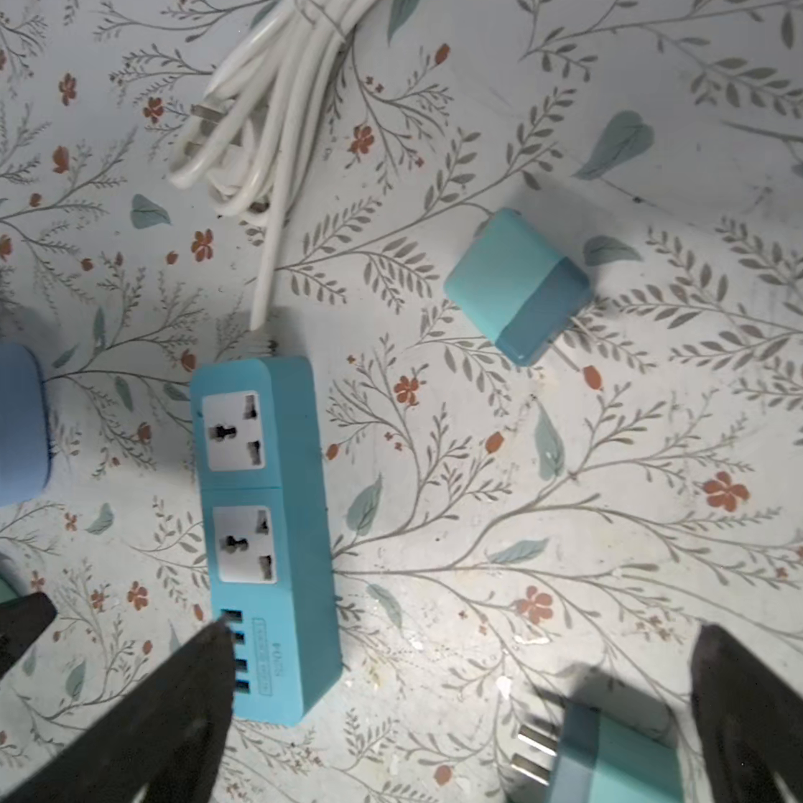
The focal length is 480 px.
If the robot grabbed at the view's centre and missed the blue power strip, which way should the next attempt move, right or left?
left
Would the test x < width / 2 evaluate to true for the blue power strip?
yes
